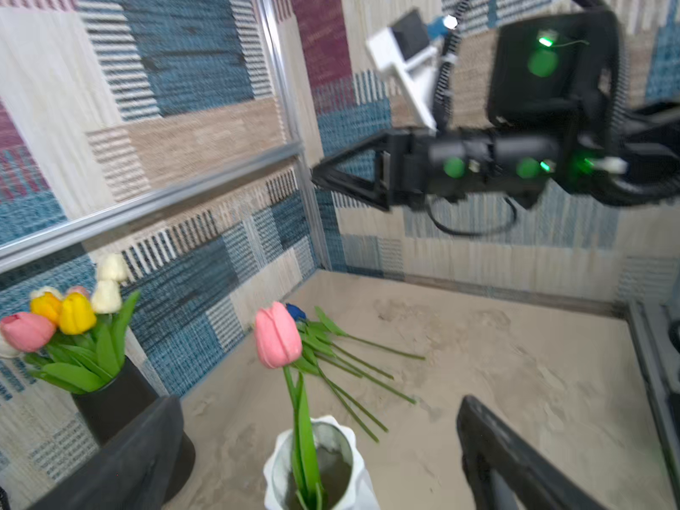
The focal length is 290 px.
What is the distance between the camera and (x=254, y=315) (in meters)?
0.78

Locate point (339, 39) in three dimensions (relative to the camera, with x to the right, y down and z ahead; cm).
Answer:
(-0.2, -46.3, 64.4)

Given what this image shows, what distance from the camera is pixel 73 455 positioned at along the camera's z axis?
0.47 m

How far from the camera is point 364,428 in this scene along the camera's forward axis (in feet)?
1.55

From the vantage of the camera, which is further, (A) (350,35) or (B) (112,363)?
(A) (350,35)

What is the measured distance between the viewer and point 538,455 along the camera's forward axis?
0.07m

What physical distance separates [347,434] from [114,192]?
0.54 meters

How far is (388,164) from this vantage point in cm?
24.5

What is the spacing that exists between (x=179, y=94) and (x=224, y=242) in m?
0.31

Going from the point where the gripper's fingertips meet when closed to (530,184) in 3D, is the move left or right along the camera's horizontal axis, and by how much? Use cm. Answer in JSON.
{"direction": "right", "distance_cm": 17.0}

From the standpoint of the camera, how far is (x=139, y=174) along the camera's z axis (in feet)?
1.67

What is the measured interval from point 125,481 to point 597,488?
0.51 m

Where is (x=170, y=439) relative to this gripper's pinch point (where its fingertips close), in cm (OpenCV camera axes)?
(-4.3, 0.5, -1.0)

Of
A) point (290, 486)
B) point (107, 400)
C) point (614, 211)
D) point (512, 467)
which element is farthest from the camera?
point (614, 211)

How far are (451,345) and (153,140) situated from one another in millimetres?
693

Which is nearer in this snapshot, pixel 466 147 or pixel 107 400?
pixel 466 147

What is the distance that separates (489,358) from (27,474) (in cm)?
79.0

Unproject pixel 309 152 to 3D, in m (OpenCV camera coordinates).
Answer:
(-0.095, -0.285, 0.835)

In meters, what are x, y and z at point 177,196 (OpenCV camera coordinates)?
(-0.316, -0.106, 0.525)

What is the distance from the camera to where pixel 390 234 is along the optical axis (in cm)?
82.4

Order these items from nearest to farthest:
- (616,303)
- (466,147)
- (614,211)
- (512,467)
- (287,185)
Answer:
1. (512,467)
2. (466,147)
3. (614,211)
4. (616,303)
5. (287,185)

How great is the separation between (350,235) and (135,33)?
0.66 meters

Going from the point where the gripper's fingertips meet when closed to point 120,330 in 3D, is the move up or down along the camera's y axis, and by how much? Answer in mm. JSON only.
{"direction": "down", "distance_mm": 48}

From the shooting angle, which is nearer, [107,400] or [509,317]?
[107,400]

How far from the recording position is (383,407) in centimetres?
50.2

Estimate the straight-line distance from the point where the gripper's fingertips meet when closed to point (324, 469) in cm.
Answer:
17.4

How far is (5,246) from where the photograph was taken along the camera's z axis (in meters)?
0.34
